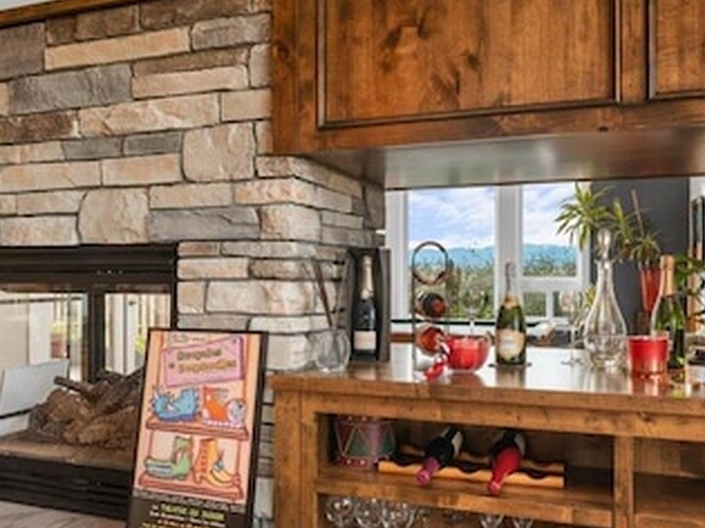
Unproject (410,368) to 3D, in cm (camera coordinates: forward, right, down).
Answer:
(200, 18, 31)

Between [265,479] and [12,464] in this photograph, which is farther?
[12,464]

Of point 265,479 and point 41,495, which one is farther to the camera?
point 41,495

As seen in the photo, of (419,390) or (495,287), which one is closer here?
(419,390)

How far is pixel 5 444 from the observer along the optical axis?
2.44 meters

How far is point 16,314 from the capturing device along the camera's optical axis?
249cm

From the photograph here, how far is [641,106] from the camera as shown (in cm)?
156

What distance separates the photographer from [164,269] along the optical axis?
2.15 metres

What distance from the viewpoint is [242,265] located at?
1.99 m

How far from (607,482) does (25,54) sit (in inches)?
88.6

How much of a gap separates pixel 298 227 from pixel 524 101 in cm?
72

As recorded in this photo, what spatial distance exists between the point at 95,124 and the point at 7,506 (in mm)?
1290

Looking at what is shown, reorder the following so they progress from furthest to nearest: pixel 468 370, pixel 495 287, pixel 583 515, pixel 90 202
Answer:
pixel 495 287 → pixel 90 202 → pixel 468 370 → pixel 583 515

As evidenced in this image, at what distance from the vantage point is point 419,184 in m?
2.64

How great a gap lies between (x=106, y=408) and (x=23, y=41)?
1.25 meters

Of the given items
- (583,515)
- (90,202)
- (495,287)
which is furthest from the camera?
(495,287)

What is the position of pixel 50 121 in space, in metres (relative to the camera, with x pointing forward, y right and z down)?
(2.31, -0.96, -0.45)

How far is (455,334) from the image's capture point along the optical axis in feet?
6.66

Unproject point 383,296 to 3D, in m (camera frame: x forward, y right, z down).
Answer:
(2.25, 0.11, 0.11)

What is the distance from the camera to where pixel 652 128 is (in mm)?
1568

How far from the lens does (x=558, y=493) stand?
1630mm

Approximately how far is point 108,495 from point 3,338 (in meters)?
0.72

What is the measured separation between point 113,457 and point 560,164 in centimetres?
175
